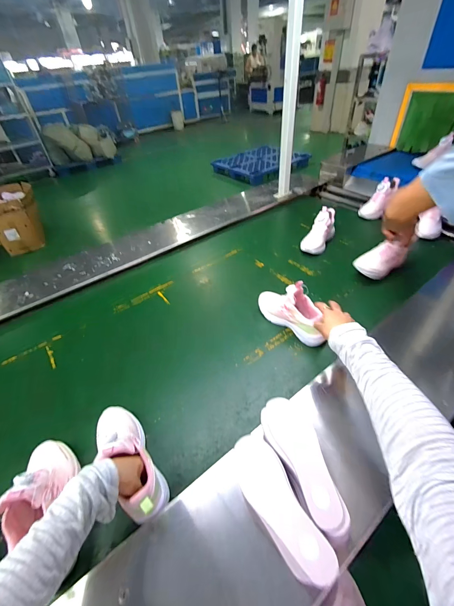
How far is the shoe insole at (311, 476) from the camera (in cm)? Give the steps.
Edge pixels: (270, 399), (347, 533)
True size across the line of sight ~ 27.9 cm
Size in pixels = sqrt((347 - 270)**2 + (533 - 399)**2) = 155 px
Focal length ~ 270 px
Depth = focal length * true size / size in pixels = 270 * 27.9 / 155 = 48.6 cm
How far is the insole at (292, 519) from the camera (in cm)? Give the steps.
Edge pixels: (238, 440), (328, 588)
True size across the line of sight ~ 28.4 cm
Size in pixels = sqrt((328 - 238)**2 + (588 - 440)**2) = 173 px
Depth = focal length * true size / size in pixels = 270 * 28.4 / 173 = 44.3 cm
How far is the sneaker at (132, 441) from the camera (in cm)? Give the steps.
Edge pixels: (104, 410), (156, 516)
True size across the line of sight ~ 22.0 cm
Size in pixels = sqrt((156 - 104)**2 + (516 - 410)**2) = 118 px
Depth = focal length * true size / size in pixels = 270 * 22.0 / 118 = 50.3 cm
